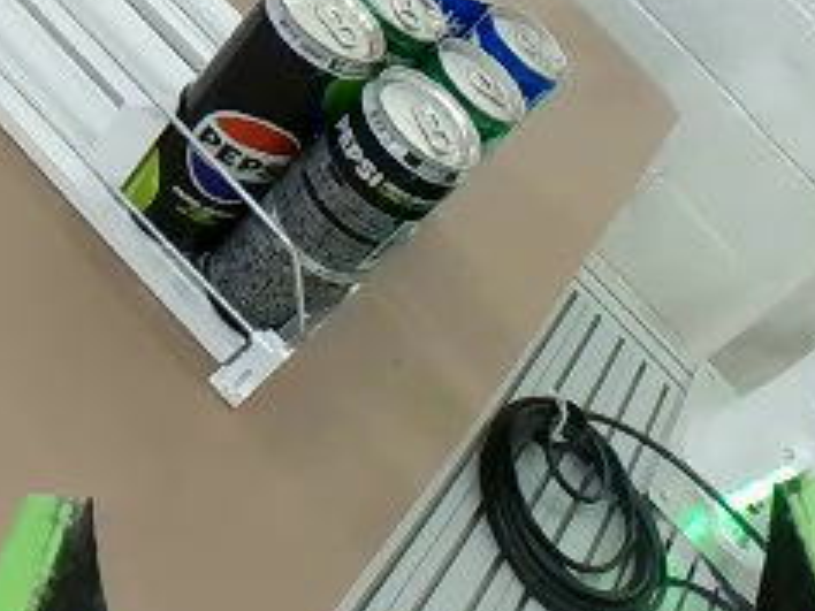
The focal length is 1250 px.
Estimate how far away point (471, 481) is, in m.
0.82
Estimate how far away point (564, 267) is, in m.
0.79
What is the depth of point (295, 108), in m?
0.51
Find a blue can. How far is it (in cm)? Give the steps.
Pixel: (512, 39)
Opposite edges: (490, 9), (554, 86)
Span in pixels = √((554 - 490)² + (86 - 9)²) = 100 px
Real span ≈ 5.1 cm
Depth = focal length · real span / span in pixels = 1250 · 5.1 / 100 = 63.8 cm
